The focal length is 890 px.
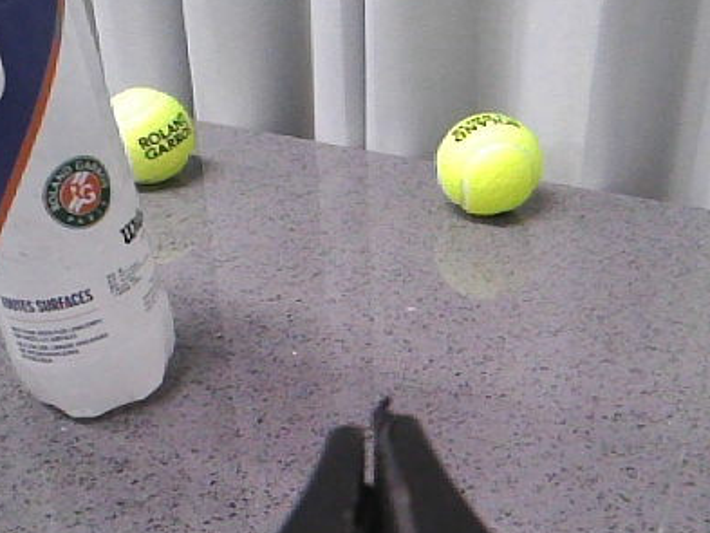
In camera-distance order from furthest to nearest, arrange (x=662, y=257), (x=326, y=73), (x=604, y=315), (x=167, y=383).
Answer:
(x=326, y=73) → (x=662, y=257) → (x=604, y=315) → (x=167, y=383)

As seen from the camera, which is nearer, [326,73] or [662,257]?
[662,257]

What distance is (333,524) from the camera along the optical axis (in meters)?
0.09

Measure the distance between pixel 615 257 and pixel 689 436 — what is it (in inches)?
6.50

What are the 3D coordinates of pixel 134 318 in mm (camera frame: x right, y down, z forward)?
(-97, 23, 393)

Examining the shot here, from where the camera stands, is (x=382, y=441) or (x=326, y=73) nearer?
(x=382, y=441)

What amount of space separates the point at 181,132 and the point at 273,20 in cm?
13.9

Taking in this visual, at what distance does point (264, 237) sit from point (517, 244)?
0.532 feet

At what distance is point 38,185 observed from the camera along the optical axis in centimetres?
34.0

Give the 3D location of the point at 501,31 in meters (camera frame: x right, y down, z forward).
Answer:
(0.104, -0.167, 0.631)

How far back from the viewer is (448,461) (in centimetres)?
39.0

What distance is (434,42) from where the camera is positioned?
25.12 inches

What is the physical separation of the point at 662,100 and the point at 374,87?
0.21 m

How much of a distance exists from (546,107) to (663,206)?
106mm

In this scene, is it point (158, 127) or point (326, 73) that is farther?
point (326, 73)

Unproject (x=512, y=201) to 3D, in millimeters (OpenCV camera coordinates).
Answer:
(102, -42, 578)

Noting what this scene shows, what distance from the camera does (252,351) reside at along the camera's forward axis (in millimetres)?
464

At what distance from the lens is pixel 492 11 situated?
62.8 centimetres

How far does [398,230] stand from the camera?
0.58 m

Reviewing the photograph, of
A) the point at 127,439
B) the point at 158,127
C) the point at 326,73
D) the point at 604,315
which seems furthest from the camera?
the point at 326,73

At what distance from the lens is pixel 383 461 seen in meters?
0.10

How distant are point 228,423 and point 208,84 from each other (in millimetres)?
401

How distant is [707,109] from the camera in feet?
1.98
